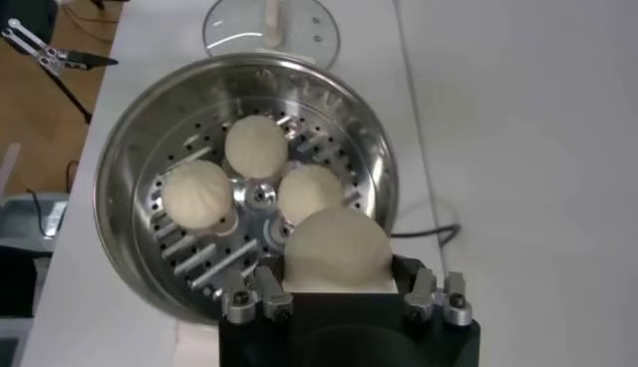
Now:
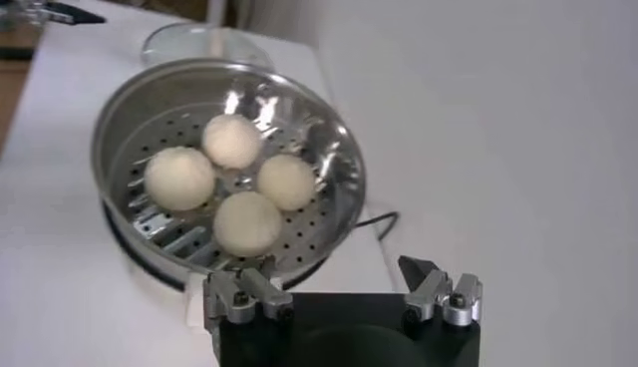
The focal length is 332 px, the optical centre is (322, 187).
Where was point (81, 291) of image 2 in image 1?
hidden
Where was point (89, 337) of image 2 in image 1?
[142, 319]
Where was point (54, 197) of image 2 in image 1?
hidden
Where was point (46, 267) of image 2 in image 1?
hidden
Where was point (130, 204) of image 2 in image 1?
[150, 220]
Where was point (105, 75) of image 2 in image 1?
[168, 58]
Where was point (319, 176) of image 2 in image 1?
[356, 184]
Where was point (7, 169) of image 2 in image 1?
[88, 160]
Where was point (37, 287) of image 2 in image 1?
[106, 270]
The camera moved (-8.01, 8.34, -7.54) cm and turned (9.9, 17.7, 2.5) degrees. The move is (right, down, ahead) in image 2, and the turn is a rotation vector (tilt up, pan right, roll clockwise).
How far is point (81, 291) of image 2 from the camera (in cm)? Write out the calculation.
In image 1: hidden, so can't triangulate
Estimated depth ≈ 42.0 cm
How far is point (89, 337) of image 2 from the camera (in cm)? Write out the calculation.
In image 1: (142, 319)
Lens distortion: small
Corrected for the turn = (142, 319) rotated by (-9.9, -17.7, -2.5) degrees = (-47, 457)
Disparity in x = -47 − 89 = -136 px
Pixels from centre = -47 − 322 = -369 px
Depth = (focal length × move right − pixels from centre × move ahead) / disparity = (332 × (-8.01) − (-369) × (-7.54)) / (-136) = (-2659.32 − 2782.26) / (-136) = -5441.58 / (-136) = 40.0 cm
